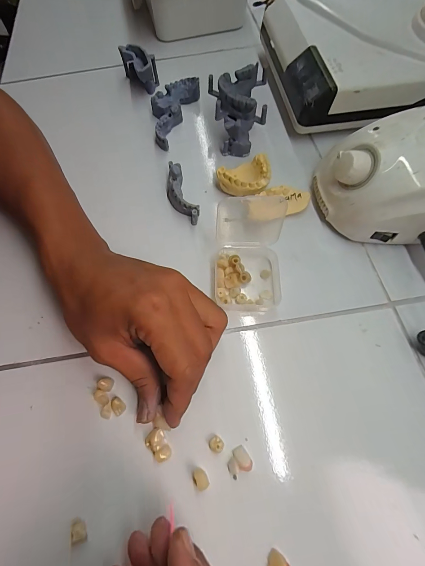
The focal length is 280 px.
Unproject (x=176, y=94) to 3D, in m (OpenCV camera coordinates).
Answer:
(-0.047, -0.245, 0.329)

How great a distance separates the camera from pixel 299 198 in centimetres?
28.3

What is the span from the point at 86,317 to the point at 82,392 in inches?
3.08

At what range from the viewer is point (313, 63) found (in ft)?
0.908

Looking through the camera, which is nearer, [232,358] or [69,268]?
[69,268]

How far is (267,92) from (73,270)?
0.284 meters

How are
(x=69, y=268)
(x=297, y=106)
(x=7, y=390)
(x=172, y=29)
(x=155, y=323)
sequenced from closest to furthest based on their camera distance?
1. (x=155, y=323)
2. (x=69, y=268)
3. (x=7, y=390)
4. (x=297, y=106)
5. (x=172, y=29)

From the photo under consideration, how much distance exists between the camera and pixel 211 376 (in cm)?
24.5

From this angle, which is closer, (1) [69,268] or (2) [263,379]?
(1) [69,268]

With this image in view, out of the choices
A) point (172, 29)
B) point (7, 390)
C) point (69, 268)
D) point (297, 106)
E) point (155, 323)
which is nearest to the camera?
point (155, 323)

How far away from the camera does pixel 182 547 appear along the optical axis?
15.4 centimetres

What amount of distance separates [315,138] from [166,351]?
0.292m

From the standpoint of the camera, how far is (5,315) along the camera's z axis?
0.822ft

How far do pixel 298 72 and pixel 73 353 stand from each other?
1.187 ft

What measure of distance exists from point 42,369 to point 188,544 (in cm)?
16.4

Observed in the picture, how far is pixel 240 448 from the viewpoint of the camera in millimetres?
229

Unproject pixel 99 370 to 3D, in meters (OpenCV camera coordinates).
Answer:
(-0.096, 0.069, 0.240)

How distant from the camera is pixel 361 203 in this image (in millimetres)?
246

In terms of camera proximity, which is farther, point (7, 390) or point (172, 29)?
point (172, 29)

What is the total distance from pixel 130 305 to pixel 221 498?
0.147 m

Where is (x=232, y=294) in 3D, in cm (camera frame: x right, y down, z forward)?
(1.6, 0.6, 26.1)

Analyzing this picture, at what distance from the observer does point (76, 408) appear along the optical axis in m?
0.234

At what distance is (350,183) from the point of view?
249 millimetres
